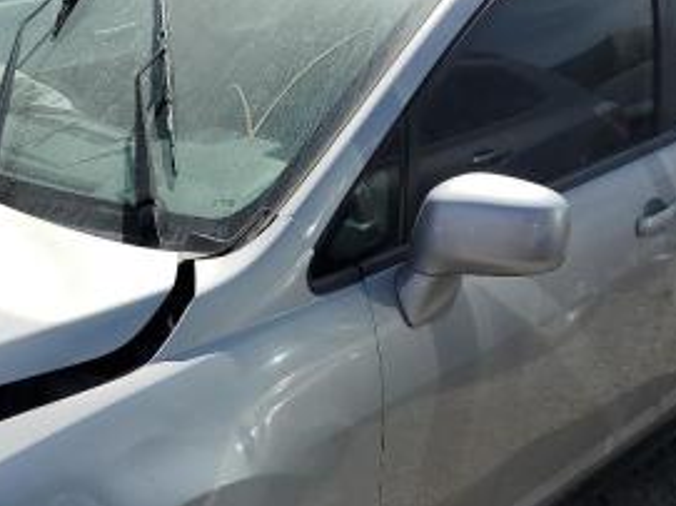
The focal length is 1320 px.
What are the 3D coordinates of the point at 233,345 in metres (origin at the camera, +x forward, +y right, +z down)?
(2.20, -0.17, 0.15)

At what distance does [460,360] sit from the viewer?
8.53 ft

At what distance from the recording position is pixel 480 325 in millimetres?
2648

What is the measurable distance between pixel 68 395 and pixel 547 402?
1.26 meters

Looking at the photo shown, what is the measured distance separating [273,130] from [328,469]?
0.65 metres

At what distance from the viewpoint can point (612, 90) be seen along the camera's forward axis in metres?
3.19

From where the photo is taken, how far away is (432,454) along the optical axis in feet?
8.52

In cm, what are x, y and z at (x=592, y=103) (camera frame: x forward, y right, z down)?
(312, 57, -34)

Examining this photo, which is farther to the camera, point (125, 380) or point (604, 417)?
point (604, 417)

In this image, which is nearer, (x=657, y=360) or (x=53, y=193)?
(x=53, y=193)

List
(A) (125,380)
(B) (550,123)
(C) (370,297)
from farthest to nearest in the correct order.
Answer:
(B) (550,123) → (C) (370,297) → (A) (125,380)

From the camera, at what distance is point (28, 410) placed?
2.00 m

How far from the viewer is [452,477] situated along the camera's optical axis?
106 inches

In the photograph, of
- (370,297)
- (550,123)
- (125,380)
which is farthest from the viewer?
(550,123)

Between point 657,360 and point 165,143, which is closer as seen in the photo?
point 165,143

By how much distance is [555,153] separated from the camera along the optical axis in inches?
117

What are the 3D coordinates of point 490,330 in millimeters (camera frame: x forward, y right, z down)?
(2676, 299, 155)

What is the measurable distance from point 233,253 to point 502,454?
0.88m

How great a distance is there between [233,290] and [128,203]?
1.04 ft

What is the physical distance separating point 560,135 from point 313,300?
912 millimetres

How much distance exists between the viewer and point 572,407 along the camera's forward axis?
3.05 meters

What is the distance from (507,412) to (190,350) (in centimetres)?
90

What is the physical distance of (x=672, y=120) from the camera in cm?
337
